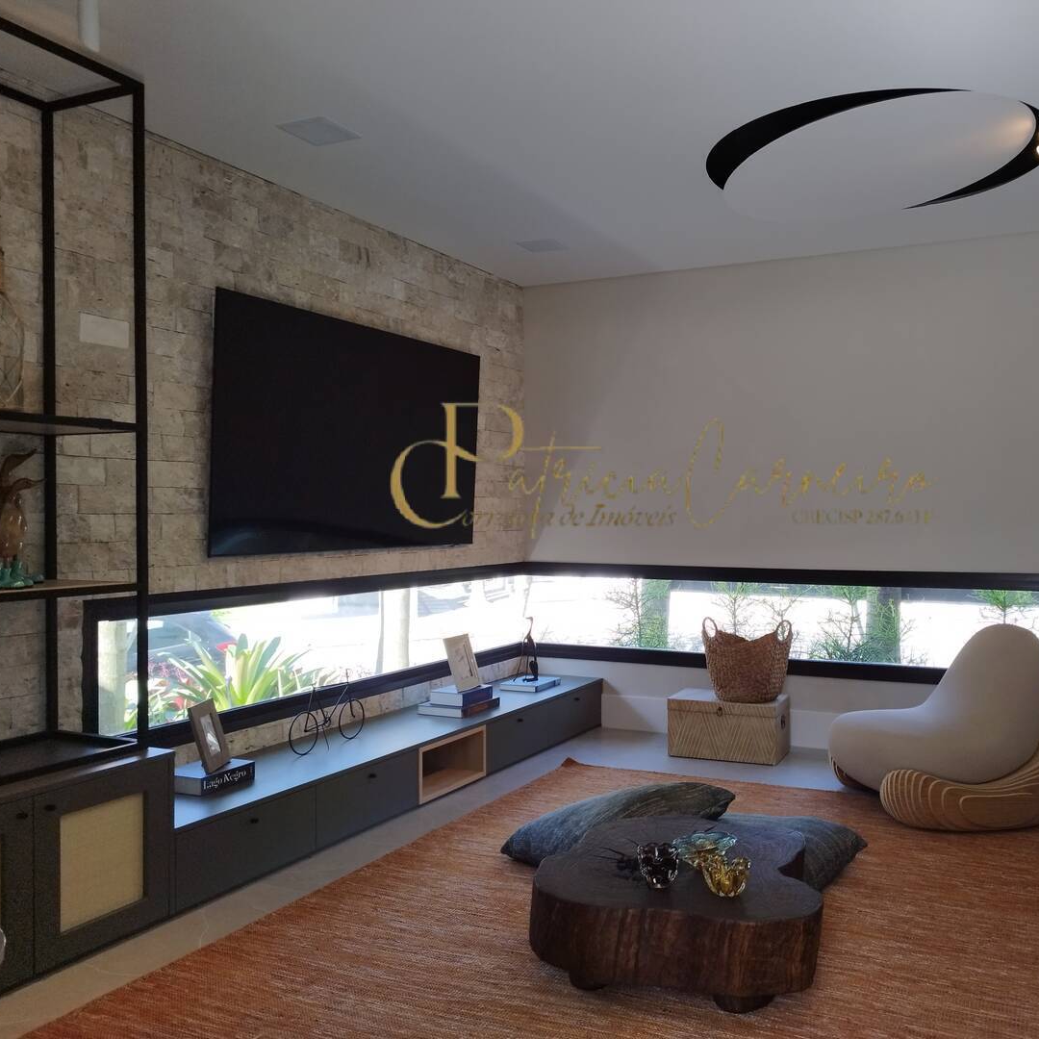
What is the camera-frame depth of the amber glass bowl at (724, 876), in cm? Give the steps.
Edge pixels: (699, 870), (750, 870)
True size parallel to the image plane ≈ 13.4 cm
Size in pixels = 750 - 699 = 51 px
Focal length ≈ 1000 px
Distance = focal length * true size / size in pixels = 1000 * 13.4 / 51 = 262.7 cm
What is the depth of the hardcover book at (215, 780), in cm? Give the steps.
Edge pixels: (174, 784), (255, 773)
True size parallel to the image plane ≈ 30.1 cm
Size in pixels = sqrt((255 - 174)^2 + (784 - 773)^2) = 82 px
Distance = focal length * true size / size in pixels = 1000 * 30.1 / 82 = 367.1 cm
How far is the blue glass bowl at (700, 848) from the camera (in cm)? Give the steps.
Edge pixels: (677, 858), (734, 835)
True size parallel to the image plane ≈ 17.7 cm
Size in pixels = sqrt((734 - 677)^2 + (858 - 835)^2) = 61 px
Distance = focal length * true size / size in pixels = 1000 * 17.7 / 61 = 290.2 cm
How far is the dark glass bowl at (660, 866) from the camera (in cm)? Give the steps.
Edge pixels: (658, 842), (658, 890)
True size parallel to the image plane ≈ 13.1 cm
Size in pixels = 890 - 842 = 48 px
Distance = focal length * true size / size in pixels = 1000 * 13.1 / 48 = 272.9 cm
